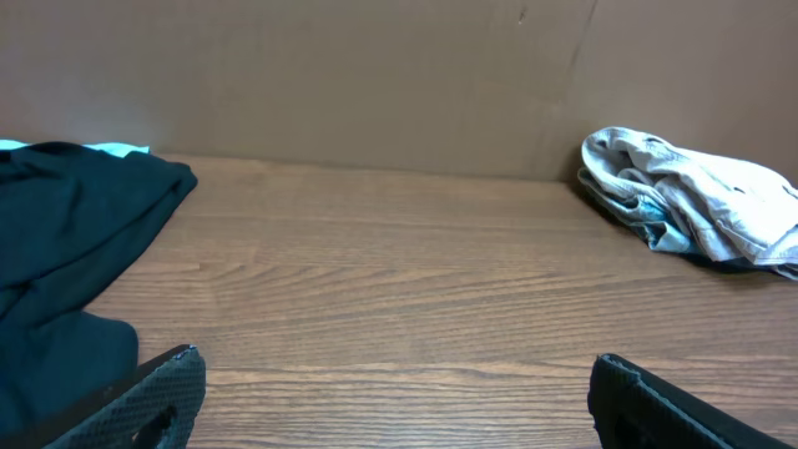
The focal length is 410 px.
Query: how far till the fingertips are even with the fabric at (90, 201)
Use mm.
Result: around 293 millimeters
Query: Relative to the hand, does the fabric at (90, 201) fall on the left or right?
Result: left
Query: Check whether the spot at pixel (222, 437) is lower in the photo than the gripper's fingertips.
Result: yes
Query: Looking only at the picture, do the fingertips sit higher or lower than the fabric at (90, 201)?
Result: lower
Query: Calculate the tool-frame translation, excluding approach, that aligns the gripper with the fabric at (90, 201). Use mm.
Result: 305 millimeters left, then 80 millimeters down
